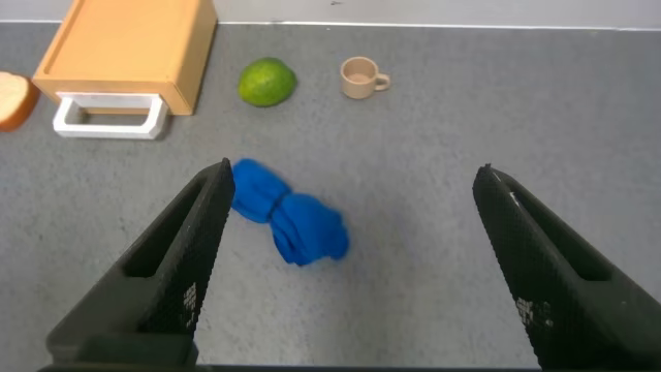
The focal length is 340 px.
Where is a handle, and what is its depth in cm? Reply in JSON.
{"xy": [67, 127], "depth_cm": 45.5}
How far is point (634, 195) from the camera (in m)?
0.439
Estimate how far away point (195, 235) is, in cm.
8.8
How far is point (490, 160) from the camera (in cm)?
46.6
